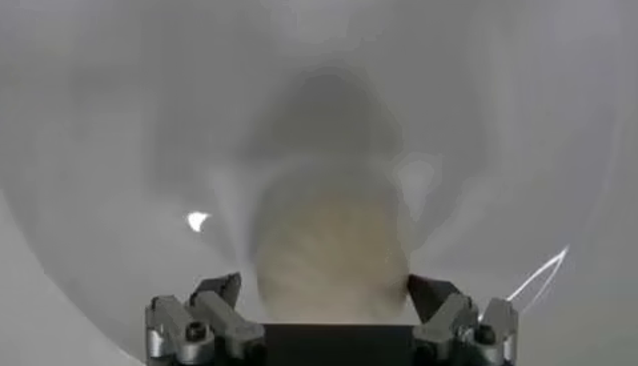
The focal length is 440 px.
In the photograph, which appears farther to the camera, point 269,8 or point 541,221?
point 541,221

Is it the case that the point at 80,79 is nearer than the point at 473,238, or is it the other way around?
the point at 80,79

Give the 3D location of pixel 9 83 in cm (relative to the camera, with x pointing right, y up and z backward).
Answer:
(-15.0, 4.8, -20.4)

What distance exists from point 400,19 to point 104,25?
0.15 metres

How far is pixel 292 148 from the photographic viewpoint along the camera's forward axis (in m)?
0.24

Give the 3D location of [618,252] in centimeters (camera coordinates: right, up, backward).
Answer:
(18.7, -4.3, -27.7)

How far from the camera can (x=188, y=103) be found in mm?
227

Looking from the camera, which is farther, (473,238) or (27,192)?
(473,238)

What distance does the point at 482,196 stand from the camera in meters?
0.26

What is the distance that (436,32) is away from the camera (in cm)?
24.0

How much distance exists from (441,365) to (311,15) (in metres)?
0.18

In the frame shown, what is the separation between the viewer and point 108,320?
0.23 meters

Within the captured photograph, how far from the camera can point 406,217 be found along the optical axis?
0.830 ft

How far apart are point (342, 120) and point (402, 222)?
6.8 cm

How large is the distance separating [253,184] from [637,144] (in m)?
0.23

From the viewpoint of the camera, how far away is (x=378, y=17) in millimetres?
234

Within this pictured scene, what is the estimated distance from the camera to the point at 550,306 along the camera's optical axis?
0.904 ft

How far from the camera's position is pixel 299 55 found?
232mm

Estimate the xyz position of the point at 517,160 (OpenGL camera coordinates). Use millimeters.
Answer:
(115, 13, -257)

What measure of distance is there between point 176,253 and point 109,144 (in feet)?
0.22

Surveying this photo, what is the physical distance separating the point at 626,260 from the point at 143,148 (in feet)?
0.98
